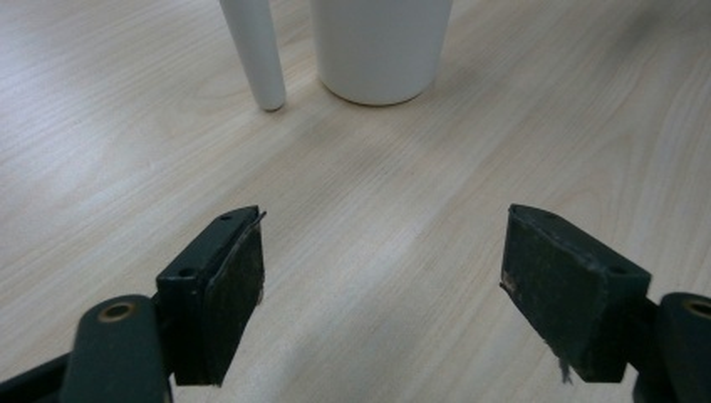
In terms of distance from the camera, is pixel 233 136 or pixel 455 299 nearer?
pixel 455 299

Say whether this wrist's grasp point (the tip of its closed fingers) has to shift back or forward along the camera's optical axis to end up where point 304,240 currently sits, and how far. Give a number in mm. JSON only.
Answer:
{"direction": "forward", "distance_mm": 42}

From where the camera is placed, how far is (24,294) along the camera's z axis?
0.143 m

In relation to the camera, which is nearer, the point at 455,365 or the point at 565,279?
the point at 565,279

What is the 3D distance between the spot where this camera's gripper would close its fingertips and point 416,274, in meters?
0.041

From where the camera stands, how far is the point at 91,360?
0.053m

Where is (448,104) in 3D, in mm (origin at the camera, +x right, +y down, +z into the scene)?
(52, -54, 203)

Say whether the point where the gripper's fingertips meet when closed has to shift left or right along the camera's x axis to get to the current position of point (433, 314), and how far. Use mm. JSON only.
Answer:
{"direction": "right", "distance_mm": 20}

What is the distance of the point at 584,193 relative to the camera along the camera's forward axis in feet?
0.548

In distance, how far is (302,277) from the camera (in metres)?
0.146

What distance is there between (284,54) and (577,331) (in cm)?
22.1

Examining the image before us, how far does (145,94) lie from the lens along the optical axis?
21.3 cm

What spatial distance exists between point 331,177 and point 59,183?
5.21 inches

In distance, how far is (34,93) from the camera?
0.706 ft

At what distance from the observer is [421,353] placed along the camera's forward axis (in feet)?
0.421

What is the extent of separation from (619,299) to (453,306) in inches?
3.04

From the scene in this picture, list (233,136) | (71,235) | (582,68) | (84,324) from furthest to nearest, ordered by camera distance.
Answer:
(582,68)
(233,136)
(71,235)
(84,324)

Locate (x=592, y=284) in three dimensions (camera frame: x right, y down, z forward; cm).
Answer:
(4.3, 1.5, 6.6)

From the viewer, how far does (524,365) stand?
126 millimetres

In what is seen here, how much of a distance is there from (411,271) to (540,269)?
6.9 centimetres

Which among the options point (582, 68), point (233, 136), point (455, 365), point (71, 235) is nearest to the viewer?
point (455, 365)

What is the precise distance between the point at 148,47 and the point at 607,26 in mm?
311

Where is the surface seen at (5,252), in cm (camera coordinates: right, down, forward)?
(-14.9, 2.2, 15.4)

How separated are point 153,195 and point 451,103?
6.35 inches

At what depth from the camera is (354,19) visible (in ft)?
0.534

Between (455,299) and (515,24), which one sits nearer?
(455,299)

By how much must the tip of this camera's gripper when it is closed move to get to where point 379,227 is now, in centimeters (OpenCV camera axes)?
(0.1, 0.4, 4.5)
